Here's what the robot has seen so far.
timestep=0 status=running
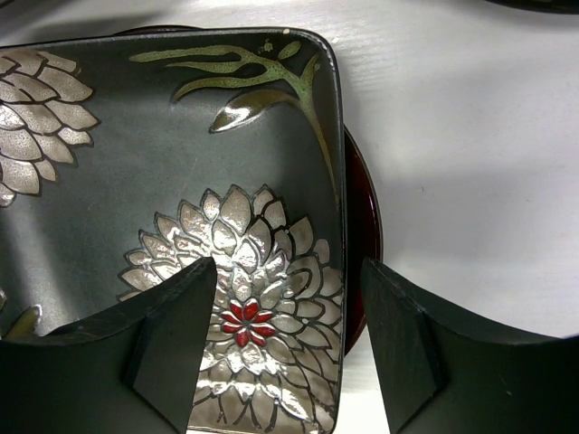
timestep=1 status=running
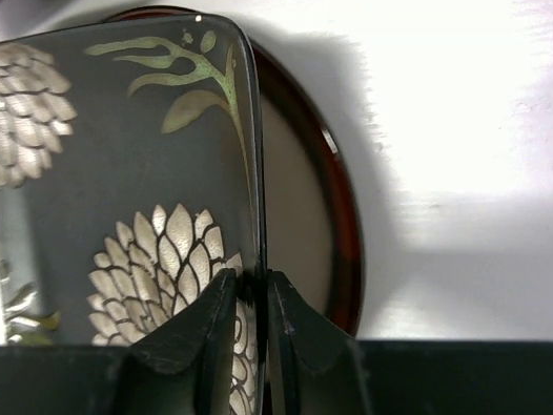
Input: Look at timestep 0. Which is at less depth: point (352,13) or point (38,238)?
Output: The nearer one is point (352,13).
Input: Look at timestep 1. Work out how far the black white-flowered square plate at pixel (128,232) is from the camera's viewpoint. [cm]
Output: Roughly 18.5 cm.
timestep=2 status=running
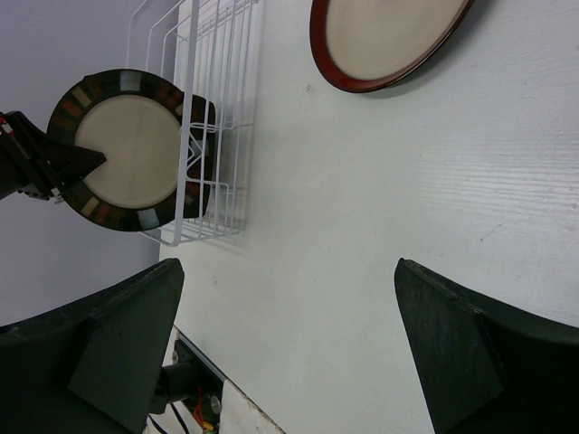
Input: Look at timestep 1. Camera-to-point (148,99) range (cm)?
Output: The camera is 16.6 cm from point (148,99).
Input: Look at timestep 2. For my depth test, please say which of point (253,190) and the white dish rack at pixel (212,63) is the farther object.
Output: The white dish rack at pixel (212,63) is more distant.
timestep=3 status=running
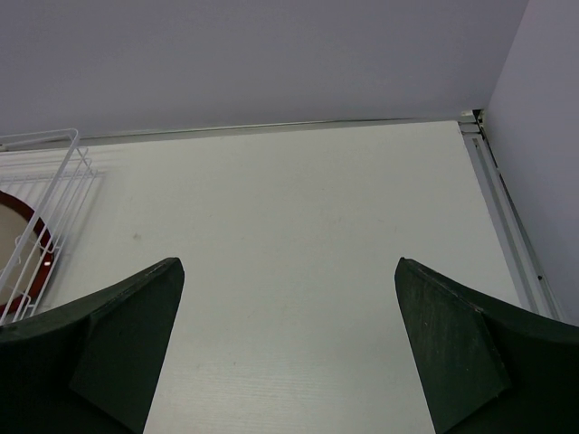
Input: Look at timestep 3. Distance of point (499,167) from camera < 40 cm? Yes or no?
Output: No
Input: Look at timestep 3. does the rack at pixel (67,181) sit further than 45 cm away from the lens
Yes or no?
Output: Yes
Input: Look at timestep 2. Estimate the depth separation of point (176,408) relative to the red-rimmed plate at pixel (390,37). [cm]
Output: Close to 36.1 cm.
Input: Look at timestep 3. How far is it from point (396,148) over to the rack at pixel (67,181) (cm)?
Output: I get 69.2 cm.
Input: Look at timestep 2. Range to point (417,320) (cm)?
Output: Looks like 12.2 cm.
